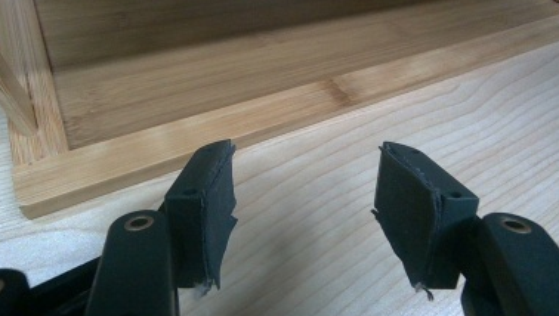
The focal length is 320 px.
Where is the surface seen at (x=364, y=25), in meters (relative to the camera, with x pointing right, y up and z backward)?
(0.062, 0.097, -0.234)

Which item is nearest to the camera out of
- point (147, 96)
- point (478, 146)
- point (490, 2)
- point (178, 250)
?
point (178, 250)

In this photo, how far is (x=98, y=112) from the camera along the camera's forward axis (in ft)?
0.499

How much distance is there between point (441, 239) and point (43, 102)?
0.168m

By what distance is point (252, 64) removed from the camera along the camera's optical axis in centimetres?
19.0

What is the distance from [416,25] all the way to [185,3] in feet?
0.562

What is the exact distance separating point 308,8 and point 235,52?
3.11 inches

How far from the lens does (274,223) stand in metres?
0.138

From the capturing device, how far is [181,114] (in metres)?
0.160

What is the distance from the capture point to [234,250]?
0.422 ft

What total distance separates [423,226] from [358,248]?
6.4cm

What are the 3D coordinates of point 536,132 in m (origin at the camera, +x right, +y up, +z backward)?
(0.160, 0.016, -0.200)

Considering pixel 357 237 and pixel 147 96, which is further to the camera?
pixel 147 96

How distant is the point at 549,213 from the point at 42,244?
0.759ft

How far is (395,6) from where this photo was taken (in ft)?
0.847

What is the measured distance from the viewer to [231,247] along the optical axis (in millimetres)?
129

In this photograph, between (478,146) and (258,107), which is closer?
(258,107)

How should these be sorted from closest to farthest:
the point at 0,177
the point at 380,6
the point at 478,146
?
the point at 0,177 → the point at 478,146 → the point at 380,6

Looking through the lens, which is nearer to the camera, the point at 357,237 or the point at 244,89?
the point at 357,237

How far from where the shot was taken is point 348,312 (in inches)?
4.76

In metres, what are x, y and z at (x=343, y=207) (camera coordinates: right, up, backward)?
(0.029, -0.023, -0.147)

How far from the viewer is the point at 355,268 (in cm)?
13.2

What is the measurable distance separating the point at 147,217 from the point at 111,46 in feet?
0.486
